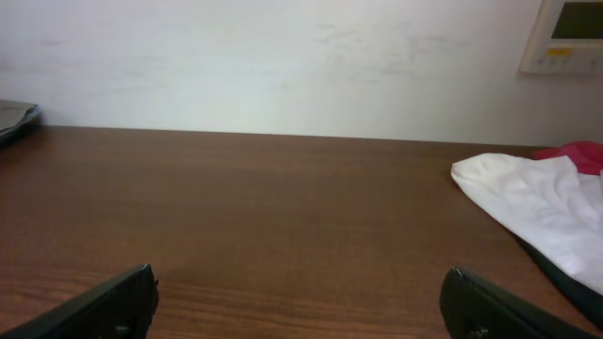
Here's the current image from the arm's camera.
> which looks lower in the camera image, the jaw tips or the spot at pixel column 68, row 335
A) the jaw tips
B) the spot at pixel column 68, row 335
B
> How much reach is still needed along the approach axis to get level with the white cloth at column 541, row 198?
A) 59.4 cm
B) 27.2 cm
B
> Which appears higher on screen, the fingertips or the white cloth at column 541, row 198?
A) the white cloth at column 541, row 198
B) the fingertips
A
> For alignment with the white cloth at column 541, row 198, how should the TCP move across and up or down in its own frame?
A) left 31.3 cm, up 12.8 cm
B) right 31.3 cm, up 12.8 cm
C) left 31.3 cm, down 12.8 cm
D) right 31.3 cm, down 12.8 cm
D
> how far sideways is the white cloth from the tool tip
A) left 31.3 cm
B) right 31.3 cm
B
